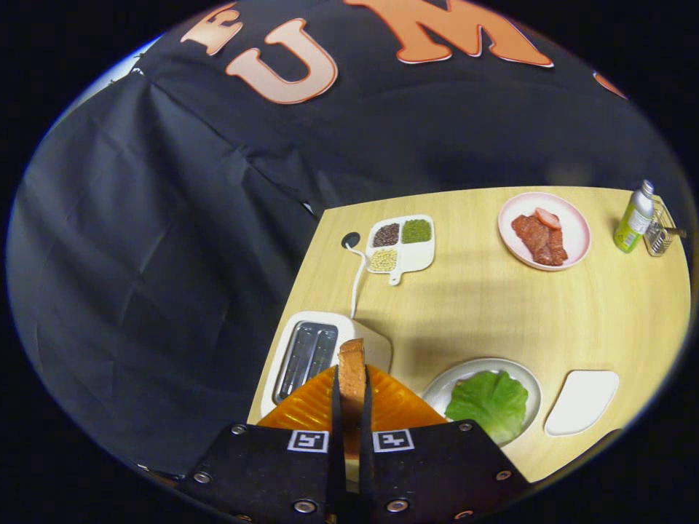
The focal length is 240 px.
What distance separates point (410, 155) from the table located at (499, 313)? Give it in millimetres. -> About 534 mm.
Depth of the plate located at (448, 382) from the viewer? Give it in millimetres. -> About 299 mm.
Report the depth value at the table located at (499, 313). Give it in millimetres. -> About 340 mm.
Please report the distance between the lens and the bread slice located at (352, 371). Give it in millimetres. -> About 120 mm.
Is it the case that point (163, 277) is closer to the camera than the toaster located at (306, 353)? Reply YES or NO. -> NO.
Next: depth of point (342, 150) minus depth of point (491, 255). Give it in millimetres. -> About 286 mm.
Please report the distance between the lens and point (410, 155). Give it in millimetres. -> About 612 mm.
